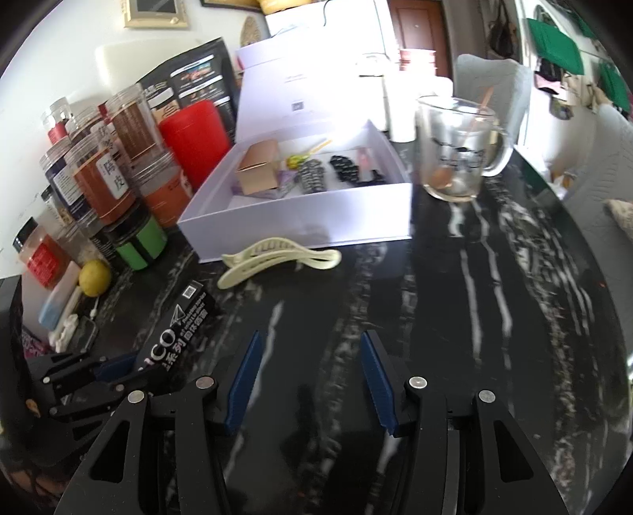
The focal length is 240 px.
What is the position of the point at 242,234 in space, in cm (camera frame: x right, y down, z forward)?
(-6.5, -3.4, 22.5)

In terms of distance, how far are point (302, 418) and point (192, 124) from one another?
1.239ft

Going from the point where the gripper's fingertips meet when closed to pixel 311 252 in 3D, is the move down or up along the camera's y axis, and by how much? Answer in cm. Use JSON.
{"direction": "up", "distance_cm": 5.2}

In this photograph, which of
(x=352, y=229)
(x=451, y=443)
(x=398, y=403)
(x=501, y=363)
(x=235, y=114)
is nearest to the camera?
(x=398, y=403)

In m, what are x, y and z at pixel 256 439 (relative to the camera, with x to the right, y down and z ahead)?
(-0.036, 0.111, 0.130)

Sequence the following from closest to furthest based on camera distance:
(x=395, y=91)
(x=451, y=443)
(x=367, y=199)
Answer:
(x=451, y=443) → (x=367, y=199) → (x=395, y=91)

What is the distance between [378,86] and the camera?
331 millimetres

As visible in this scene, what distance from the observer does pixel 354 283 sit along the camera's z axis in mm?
197

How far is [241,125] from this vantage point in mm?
357

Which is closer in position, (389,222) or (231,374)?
(231,374)

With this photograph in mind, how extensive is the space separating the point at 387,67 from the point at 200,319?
47.6 cm

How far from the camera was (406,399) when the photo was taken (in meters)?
0.071

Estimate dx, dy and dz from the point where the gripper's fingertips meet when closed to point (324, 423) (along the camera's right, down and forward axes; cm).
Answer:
(0.7, 5.9, 0.2)

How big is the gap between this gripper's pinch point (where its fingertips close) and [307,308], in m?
0.062

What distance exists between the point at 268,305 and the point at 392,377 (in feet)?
0.454

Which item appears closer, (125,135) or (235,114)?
(125,135)

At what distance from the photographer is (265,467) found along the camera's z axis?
11.6 centimetres

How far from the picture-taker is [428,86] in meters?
0.342

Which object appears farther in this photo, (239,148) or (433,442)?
(239,148)

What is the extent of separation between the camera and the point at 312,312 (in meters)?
0.188

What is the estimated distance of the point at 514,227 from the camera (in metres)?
0.194

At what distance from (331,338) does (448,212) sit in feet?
0.599

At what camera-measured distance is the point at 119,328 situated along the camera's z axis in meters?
0.221

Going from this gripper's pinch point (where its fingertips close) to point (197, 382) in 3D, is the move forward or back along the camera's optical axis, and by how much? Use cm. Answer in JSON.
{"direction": "back", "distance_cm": 5.5}

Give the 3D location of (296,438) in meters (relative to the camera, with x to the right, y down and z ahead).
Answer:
(-0.009, 0.106, 0.127)

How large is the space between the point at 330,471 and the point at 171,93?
1.843 feet

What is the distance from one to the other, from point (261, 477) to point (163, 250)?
0.990 feet
